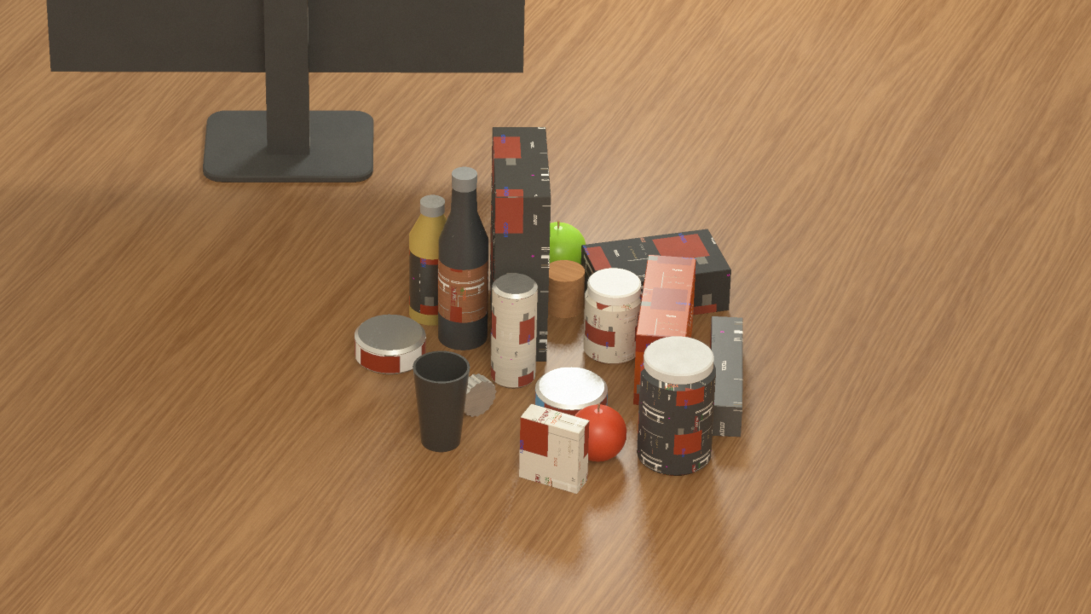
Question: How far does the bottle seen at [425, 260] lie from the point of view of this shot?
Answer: 4.38 m

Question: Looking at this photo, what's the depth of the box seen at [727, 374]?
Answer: 4.28 m

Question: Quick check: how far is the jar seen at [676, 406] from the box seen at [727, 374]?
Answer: 0.17 m

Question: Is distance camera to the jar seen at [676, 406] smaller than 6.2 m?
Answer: yes

